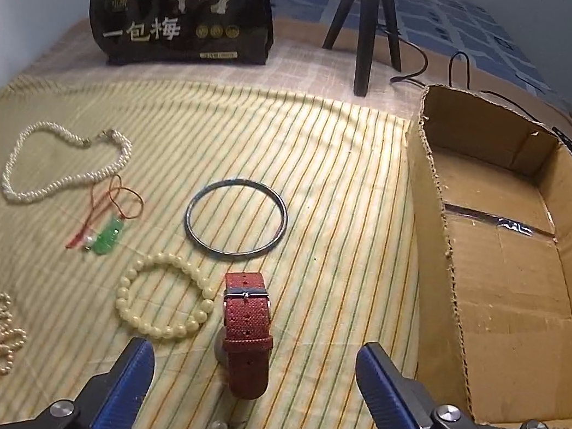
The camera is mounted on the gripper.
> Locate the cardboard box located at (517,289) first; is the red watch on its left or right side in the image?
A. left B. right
A.
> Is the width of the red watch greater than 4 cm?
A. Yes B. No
B.
